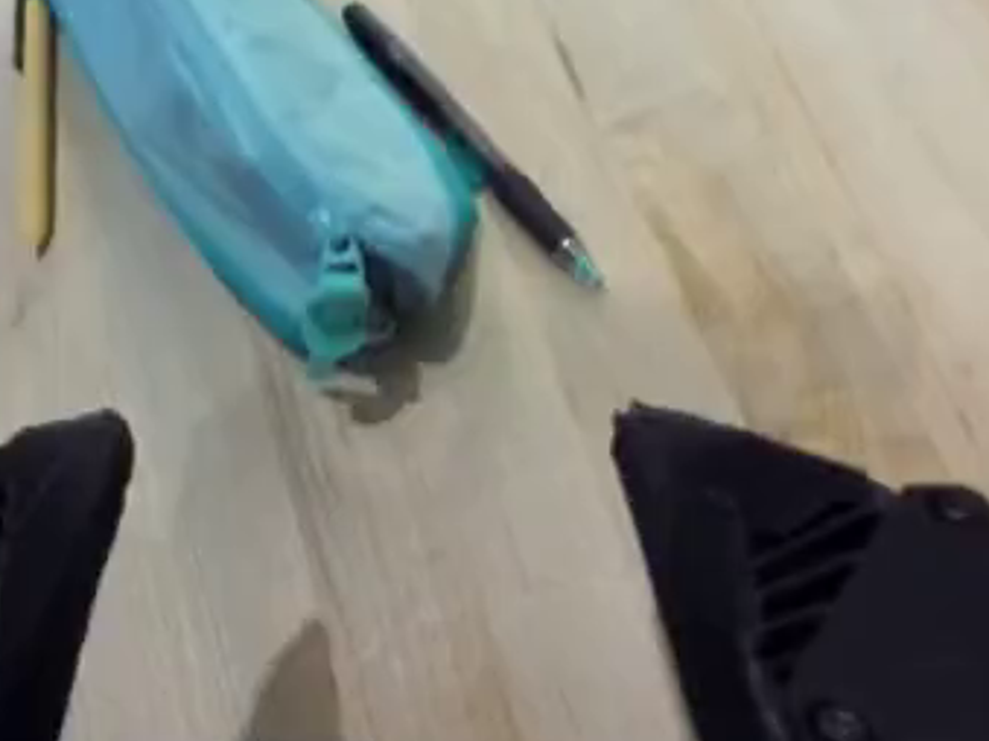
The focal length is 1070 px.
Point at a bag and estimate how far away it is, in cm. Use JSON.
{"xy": [316, 194], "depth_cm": 28.6}
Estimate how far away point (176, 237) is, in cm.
37.6
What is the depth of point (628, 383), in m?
0.326
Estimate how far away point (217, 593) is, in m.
0.324
